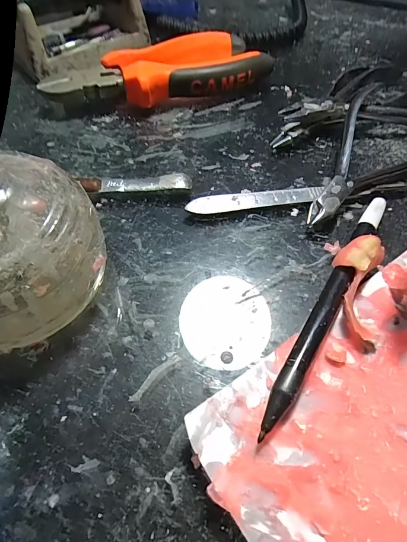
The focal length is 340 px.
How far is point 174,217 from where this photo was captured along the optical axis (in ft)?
0.595

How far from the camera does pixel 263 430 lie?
0.378 ft

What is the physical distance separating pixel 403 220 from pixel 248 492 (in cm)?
15.5

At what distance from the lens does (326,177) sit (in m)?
0.203

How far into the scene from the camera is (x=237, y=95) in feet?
0.801

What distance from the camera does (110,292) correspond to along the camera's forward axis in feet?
0.505

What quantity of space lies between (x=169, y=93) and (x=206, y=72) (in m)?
0.028

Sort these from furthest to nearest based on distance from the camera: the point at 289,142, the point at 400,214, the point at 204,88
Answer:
the point at 204,88 > the point at 289,142 > the point at 400,214

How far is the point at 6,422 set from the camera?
0.405 feet

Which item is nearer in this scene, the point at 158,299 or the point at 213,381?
the point at 213,381

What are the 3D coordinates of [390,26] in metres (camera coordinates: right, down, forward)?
(0.180, -0.236, 0.329)

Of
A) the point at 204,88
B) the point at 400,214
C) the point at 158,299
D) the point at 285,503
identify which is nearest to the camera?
the point at 285,503

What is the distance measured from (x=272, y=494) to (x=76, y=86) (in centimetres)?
24.3

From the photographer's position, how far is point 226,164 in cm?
20.7

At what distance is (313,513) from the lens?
4.24 inches

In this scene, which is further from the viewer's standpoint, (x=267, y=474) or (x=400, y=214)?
(x=400, y=214)

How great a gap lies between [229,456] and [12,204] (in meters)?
0.111

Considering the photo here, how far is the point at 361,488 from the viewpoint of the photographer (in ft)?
0.368

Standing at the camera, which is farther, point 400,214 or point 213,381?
point 400,214

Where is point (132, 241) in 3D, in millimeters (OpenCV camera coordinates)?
(-36, -15, 173)

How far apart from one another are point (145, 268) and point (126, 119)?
0.122 m

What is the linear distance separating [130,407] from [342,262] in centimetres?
10.7

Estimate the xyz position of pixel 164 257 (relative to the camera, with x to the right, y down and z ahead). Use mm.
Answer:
(-19, -7, 168)
